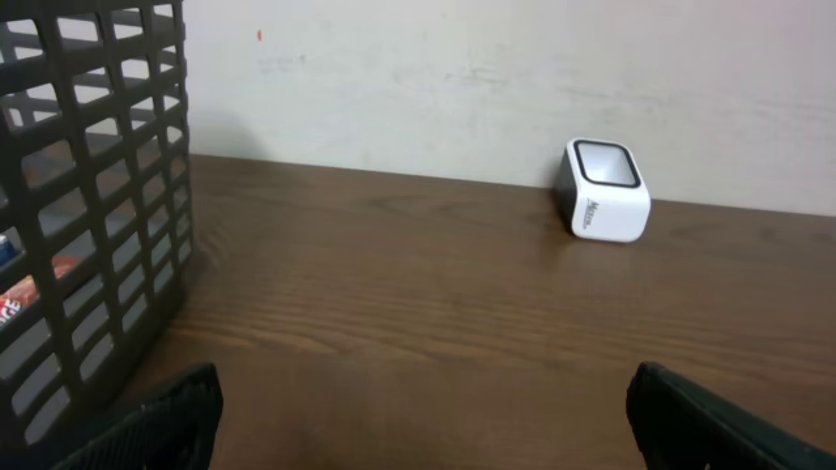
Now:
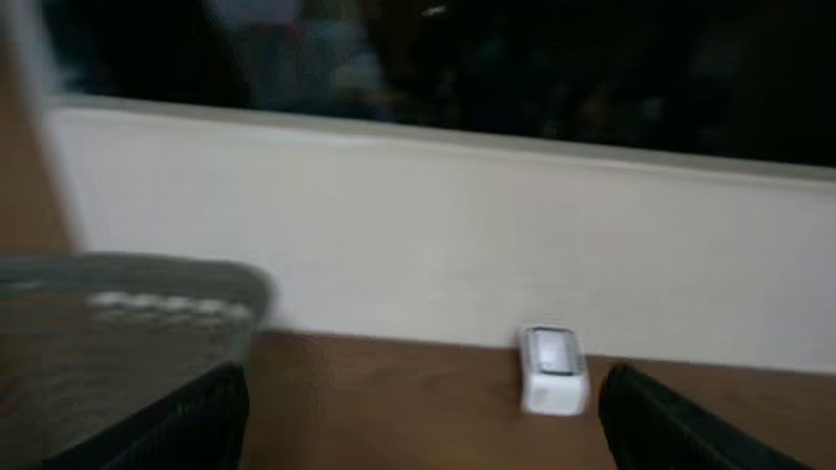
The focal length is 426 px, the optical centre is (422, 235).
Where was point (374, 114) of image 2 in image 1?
out of view
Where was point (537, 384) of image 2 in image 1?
[586, 198]
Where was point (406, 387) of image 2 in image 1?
[415, 211]
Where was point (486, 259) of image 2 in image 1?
[517, 50]
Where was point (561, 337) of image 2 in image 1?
[611, 150]
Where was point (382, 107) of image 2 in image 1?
out of view
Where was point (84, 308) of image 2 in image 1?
out of view
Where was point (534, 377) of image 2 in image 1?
[582, 191]
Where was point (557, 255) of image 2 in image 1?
[608, 44]
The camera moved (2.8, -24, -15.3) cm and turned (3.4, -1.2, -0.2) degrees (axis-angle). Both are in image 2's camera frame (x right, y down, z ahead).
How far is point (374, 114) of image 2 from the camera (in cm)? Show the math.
Match in image 1: out of view, so can't triangulate
Depth ~ 62.5 cm
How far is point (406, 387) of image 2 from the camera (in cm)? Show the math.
Match in image 1: (415, 211)
Lens distortion: small
Without the rotation = (415, 211) rotated by (-3.4, 1.2, 0.2) degrees = (424, 236)
Shift in y = 236 - 387 = -151 px
Pixels from centre = 236 - 235 = 1 px
Depth = (focal length * move down - pixels from centre * move ahead) / shift = (426 * (-24) - 1 * (-15.3)) / (-151) = (-10224 - (-15.3)) / (-151) = -10208.7 / (-151) = 67.6 cm
